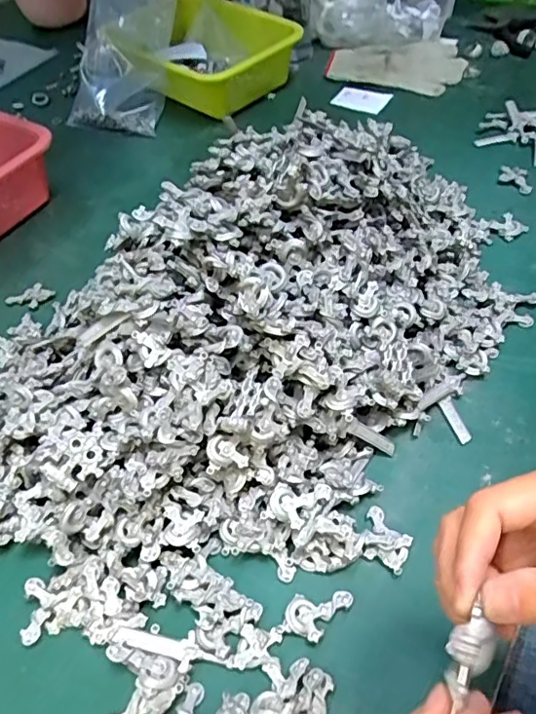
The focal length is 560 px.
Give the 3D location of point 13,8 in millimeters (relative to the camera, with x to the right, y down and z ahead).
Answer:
(-482, -660, 1125)

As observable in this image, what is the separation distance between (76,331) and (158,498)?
0.607 feet

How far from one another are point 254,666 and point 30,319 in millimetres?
404

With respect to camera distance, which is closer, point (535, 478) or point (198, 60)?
point (535, 478)

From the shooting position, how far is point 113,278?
47.7 cm

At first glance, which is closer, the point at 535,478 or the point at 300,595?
the point at 535,478

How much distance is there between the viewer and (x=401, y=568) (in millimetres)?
366

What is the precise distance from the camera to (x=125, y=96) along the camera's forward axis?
84.4cm

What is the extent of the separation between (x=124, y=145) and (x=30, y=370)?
0.453 m

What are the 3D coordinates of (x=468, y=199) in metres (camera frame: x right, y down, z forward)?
(0.231, -0.180, 0.639)

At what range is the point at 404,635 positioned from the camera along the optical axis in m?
0.342

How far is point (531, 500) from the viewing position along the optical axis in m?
0.202

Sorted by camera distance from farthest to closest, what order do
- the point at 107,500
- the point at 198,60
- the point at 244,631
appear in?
the point at 198,60, the point at 107,500, the point at 244,631

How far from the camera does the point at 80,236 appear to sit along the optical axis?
674mm

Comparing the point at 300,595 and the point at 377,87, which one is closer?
the point at 300,595

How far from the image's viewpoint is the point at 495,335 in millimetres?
478

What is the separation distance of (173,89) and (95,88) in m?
0.112

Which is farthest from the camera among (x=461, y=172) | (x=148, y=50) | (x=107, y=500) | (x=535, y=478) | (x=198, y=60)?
(x=198, y=60)

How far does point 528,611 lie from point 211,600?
22.9cm

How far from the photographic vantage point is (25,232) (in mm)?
694

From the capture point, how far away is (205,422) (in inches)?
14.80

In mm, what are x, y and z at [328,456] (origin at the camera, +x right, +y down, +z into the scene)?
(47, 77, 421)

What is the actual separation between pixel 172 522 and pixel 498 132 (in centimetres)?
63.3
